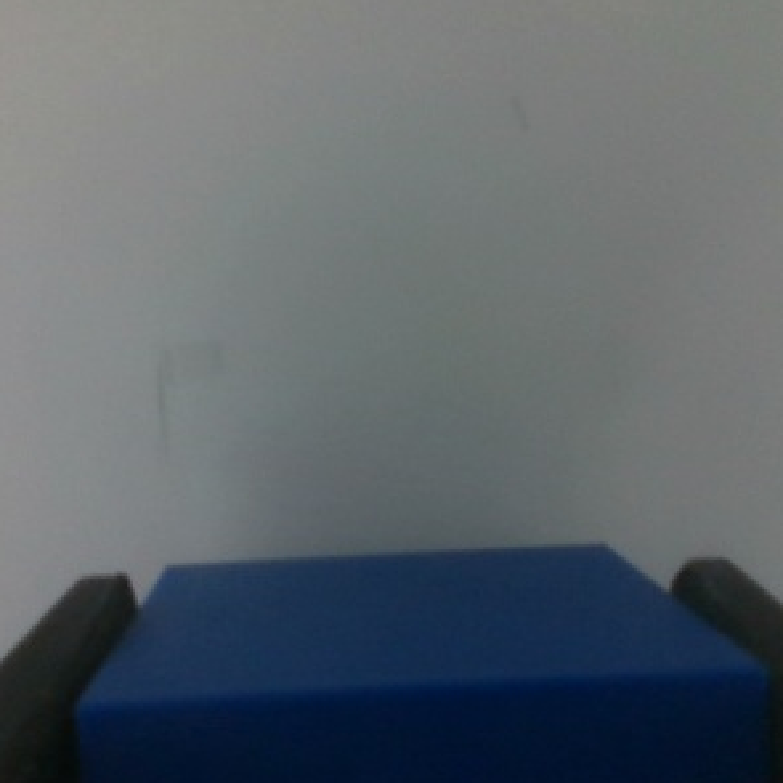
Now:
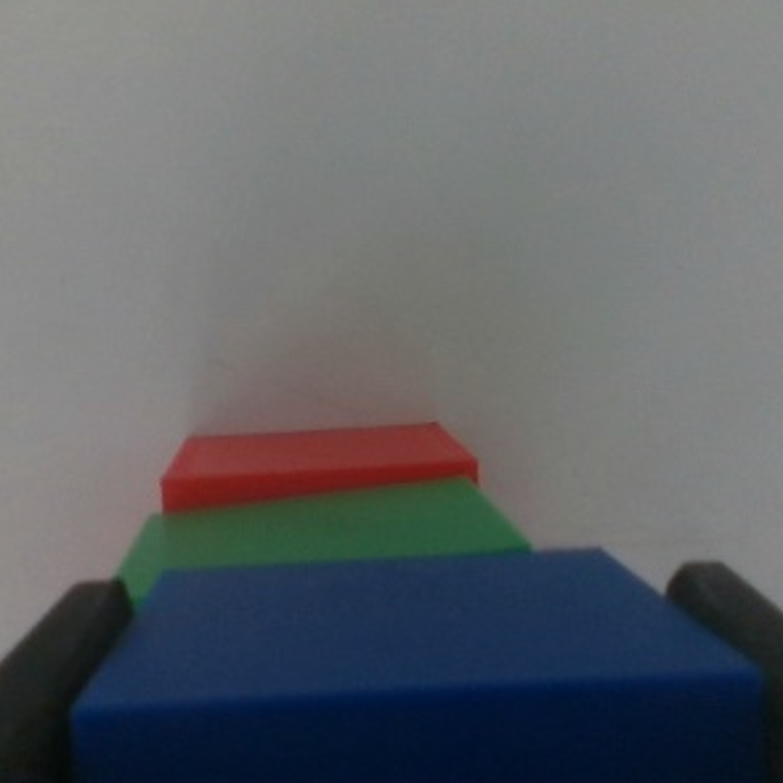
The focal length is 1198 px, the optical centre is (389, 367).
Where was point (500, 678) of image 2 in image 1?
on the gripper
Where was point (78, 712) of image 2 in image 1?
on the gripper
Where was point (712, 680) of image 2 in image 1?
on the gripper
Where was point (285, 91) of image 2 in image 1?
out of view
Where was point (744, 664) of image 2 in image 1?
on the gripper
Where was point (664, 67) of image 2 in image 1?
out of view
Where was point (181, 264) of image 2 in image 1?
out of view
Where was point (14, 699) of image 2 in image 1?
on the gripper
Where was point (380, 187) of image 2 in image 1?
out of view
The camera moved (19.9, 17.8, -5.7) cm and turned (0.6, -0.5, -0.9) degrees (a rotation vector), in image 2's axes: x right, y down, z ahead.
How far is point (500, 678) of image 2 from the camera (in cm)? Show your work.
Same point in image 1: it moves with the camera, so can't triangulate
Depth by eye ≈ 9.5 cm
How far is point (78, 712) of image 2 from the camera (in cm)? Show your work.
Same point in image 1: it moves with the camera, so can't triangulate
Depth by eye ≈ 9.2 cm
